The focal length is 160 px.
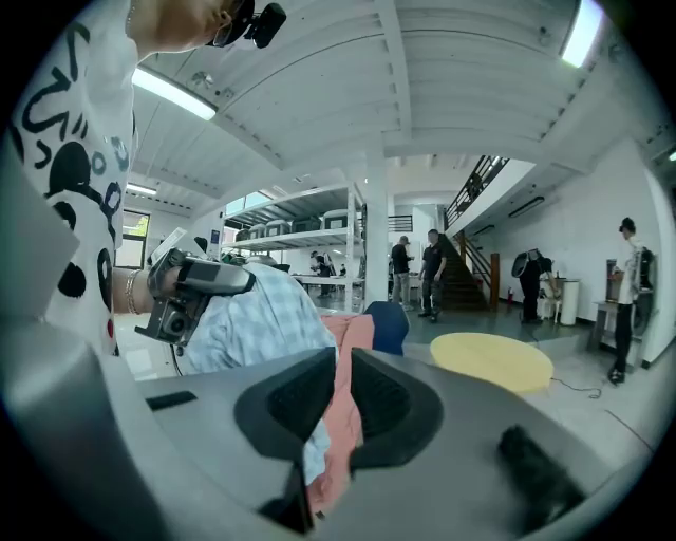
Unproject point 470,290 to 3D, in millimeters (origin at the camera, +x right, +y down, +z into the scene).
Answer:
(3245, 515, 3368)

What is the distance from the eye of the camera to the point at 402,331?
128.6 cm

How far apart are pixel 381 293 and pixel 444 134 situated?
83.76 inches

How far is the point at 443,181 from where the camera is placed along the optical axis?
20.725 ft

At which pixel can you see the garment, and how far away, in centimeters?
(264,321), 13.7 centimeters

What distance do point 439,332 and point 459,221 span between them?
460.1 cm

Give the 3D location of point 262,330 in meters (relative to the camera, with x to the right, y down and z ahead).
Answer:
(-0.072, 0.055, 0.131)

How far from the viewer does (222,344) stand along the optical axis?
11.3cm

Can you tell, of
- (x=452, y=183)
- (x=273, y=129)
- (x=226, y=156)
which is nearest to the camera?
(x=273, y=129)

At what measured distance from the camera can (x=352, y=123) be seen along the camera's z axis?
62.33 inches

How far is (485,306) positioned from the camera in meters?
2.848

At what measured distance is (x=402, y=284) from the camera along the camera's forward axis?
11.159 ft

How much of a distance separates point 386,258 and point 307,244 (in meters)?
1.004

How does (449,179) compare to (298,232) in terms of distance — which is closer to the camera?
(298,232)

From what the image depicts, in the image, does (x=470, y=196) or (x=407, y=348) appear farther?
(x=470, y=196)

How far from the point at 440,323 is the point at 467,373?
223.3cm

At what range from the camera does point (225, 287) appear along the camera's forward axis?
0.139 meters

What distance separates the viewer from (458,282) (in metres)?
3.745
